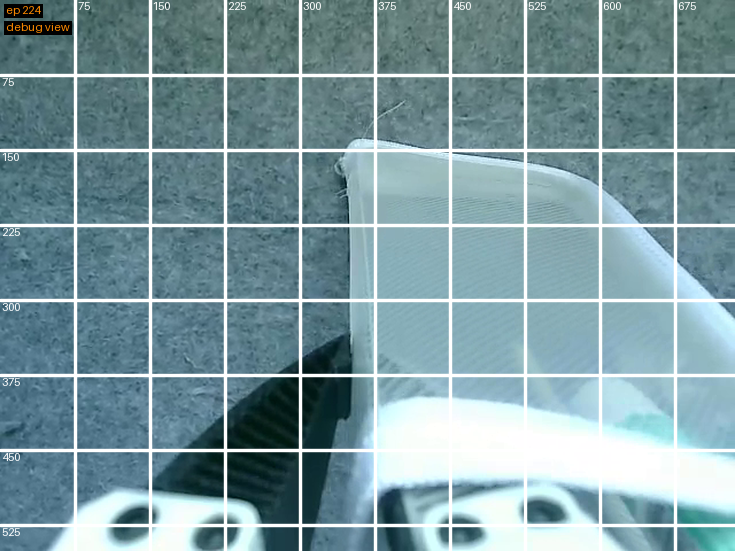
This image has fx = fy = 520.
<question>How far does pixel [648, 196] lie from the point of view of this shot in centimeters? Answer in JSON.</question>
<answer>{"answer_cm": 26.9}</answer>
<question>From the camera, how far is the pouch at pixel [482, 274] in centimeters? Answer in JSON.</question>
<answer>{"answer_cm": 24.5}</answer>
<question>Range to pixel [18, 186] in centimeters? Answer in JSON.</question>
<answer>{"answer_cm": 27.5}</answer>
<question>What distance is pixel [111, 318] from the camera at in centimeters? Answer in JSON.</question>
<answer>{"answer_cm": 27.8}</answer>
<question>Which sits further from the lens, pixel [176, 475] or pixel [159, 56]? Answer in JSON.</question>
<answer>{"answer": "pixel [159, 56]"}</answer>
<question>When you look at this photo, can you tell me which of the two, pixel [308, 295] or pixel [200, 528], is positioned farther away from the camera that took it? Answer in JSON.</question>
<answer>{"answer": "pixel [308, 295]"}</answer>
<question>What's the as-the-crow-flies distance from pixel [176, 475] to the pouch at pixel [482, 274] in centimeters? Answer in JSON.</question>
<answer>{"answer_cm": 18.3}</answer>
